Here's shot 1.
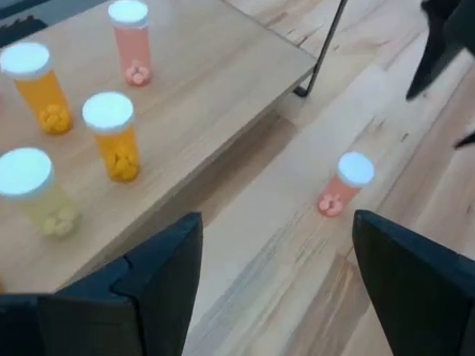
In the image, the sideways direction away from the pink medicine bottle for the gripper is left.
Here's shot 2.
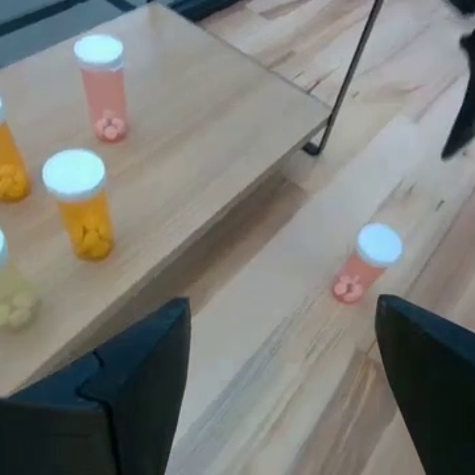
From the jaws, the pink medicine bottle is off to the right as seen in the photo.
